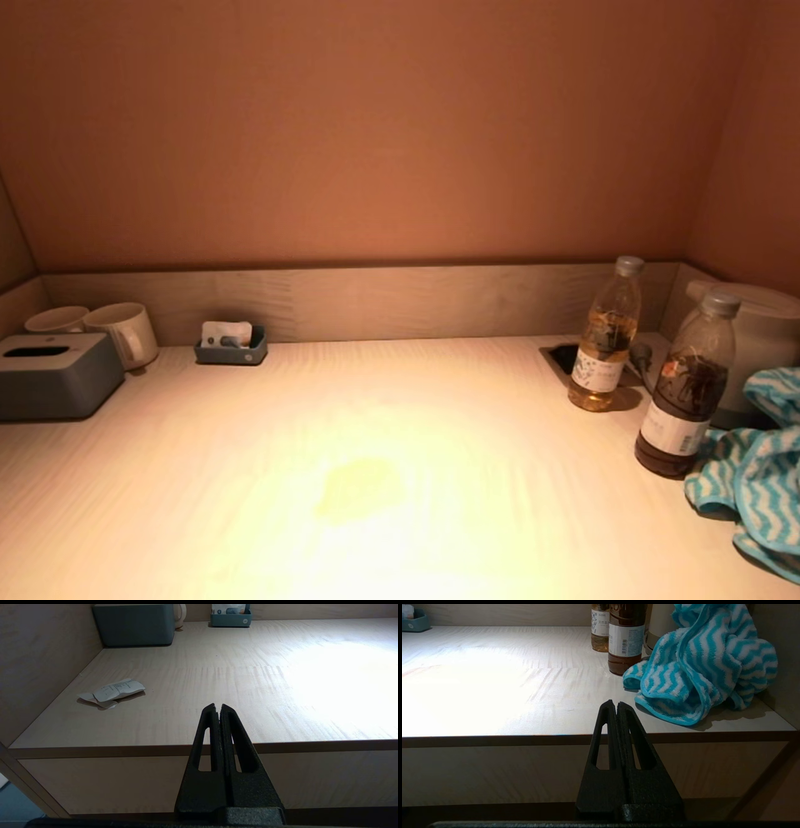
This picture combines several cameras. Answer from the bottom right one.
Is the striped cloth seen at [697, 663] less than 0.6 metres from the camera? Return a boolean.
true
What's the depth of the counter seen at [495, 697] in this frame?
0.332 metres
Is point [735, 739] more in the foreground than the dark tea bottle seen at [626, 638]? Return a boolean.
true
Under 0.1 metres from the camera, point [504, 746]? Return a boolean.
false
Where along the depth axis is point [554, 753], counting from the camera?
0.282 metres
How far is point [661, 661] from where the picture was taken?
0.322 metres
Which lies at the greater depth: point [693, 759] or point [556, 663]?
point [556, 663]
